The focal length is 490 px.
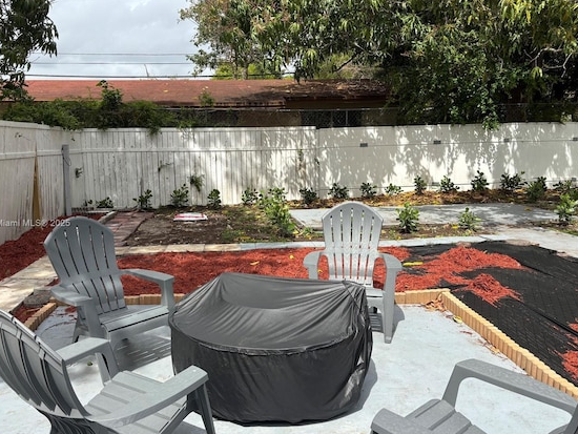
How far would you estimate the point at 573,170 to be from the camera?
13320 mm

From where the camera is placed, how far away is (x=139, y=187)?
11047mm

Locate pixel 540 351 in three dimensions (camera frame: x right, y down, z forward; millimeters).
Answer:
(1807, 967, 3567)

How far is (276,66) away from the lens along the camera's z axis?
9688 millimetres

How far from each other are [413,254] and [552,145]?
29.6 feet

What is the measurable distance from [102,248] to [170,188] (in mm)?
7345

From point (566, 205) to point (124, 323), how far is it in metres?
7.48

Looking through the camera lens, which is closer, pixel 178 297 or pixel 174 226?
pixel 178 297

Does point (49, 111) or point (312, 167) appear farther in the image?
point (312, 167)

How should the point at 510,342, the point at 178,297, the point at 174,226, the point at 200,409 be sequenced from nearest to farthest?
1. the point at 200,409
2. the point at 510,342
3. the point at 178,297
4. the point at 174,226

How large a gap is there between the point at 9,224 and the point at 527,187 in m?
11.9

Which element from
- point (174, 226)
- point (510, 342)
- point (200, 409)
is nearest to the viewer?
point (200, 409)

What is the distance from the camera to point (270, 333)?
278 centimetres

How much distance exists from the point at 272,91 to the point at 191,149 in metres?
4.46

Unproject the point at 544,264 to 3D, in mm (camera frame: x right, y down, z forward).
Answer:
(2941, 545, 5727)

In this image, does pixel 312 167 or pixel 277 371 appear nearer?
pixel 277 371

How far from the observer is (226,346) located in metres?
2.63

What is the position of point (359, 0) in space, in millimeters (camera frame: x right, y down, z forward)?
(1300, -3981, 9108)

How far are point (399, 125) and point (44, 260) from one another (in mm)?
9759

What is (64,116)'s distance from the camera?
32.0 ft

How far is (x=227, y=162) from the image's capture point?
11.4 m

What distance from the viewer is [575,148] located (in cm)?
1334

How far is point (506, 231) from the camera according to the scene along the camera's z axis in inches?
310
